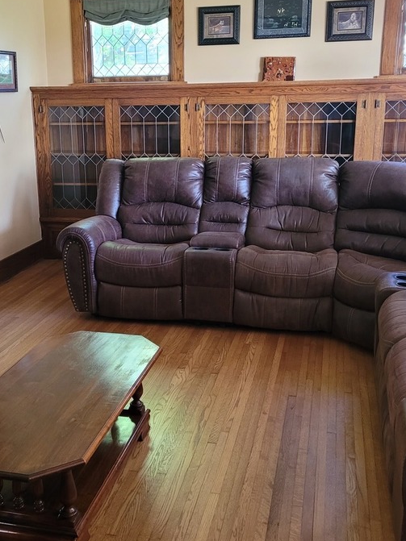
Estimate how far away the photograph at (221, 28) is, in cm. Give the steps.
Opposite edges: (198, 25), (239, 25)
Real size ≈ 34.7 cm
Apparent size = 239 - 198 = 41 px
Focal length ≈ 650 px
Distance = focal length × real size / apparent size = 650 × 34.7 / 41 = 550.1 cm
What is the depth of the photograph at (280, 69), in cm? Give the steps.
Opposite edges: (261, 69), (295, 69)
Real size ≈ 27.5 cm
Apparent size = 295 - 261 = 34 px
Distance = focal length × real size / apparent size = 650 × 27.5 / 34 = 525.7 cm
